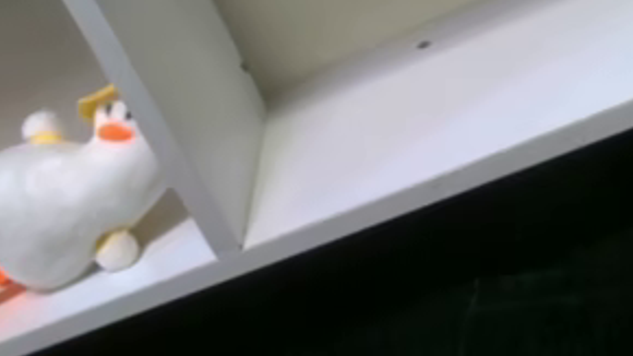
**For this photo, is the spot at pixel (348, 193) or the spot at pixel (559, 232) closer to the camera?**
the spot at pixel (348, 193)

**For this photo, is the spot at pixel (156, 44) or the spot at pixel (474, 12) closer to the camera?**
the spot at pixel (156, 44)

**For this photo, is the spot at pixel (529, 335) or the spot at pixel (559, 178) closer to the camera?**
the spot at pixel (529, 335)

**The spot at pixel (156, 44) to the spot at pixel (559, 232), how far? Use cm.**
23.0 cm

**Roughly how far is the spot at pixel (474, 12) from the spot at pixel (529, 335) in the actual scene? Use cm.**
22.4 cm

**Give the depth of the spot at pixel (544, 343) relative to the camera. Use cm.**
32.5 cm

